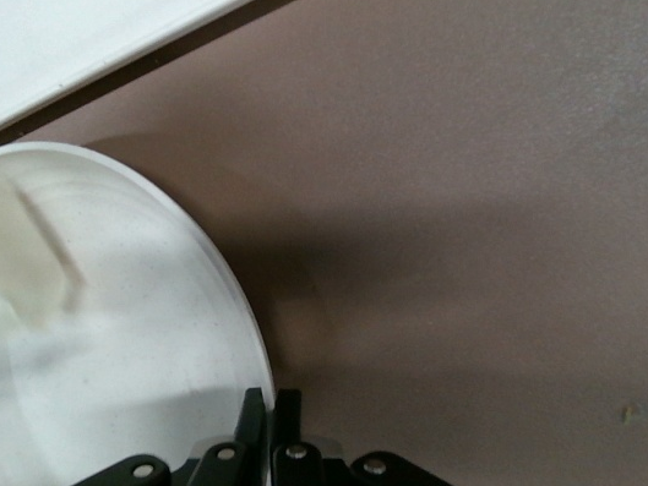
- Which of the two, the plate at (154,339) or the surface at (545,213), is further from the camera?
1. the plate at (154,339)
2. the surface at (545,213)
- 1
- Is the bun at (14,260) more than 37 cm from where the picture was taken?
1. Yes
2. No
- 2
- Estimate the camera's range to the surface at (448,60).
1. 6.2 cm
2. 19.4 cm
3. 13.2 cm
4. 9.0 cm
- 3
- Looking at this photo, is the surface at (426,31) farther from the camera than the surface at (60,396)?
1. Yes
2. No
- 2
